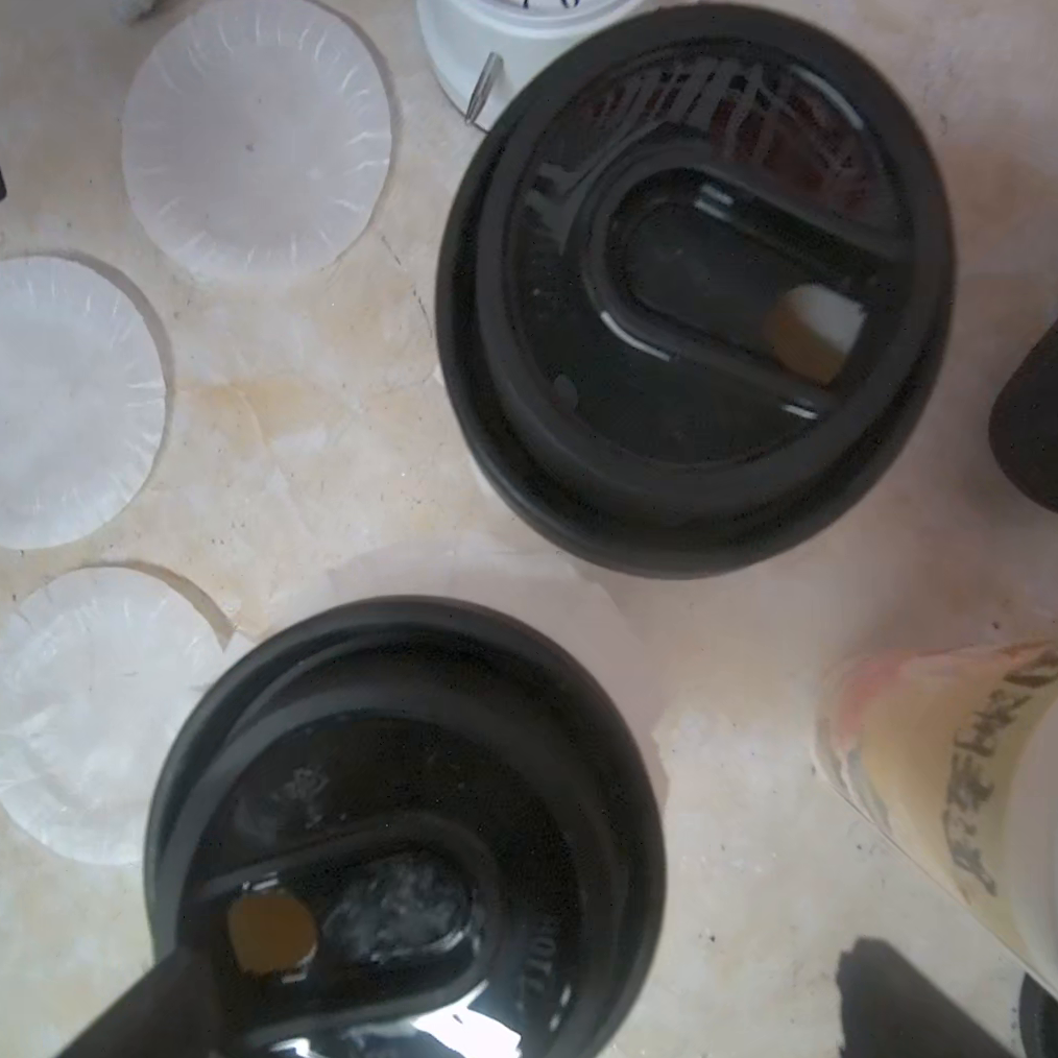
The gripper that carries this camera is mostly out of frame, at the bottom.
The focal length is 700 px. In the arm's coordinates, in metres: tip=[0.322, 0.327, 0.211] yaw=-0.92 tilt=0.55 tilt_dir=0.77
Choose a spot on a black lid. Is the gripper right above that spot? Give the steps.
Black lid: pixel (408, 864)
Going straight down, the gripper lands at: (528, 966)
Error right in the image: about -0.018 m
Error up in the image: about 0.015 m
Image right, in the arm's axes = (cos(yaw), sin(yaw)) = (cos(-0.92), sin(-0.92)) = (0.606, -0.796)
Image up, in the arm's axes = (-sin(yaw), cos(yaw)) = (0.796, 0.606)
Move = error right * image right + error up * image up = -0.018 * (0.606, -0.796) + 0.015 * (0.796, 0.606) = (0.001, 0.023) m
New position = tip + move = (0.322, 0.327) + (0.001, 0.023) = (0.323, 0.350) m
Length of the move = sqrt(0.001^2 + 0.023^2) = 0.023 m
Lined up (within 0.02 m)? 0.023 >= 0.02, so no
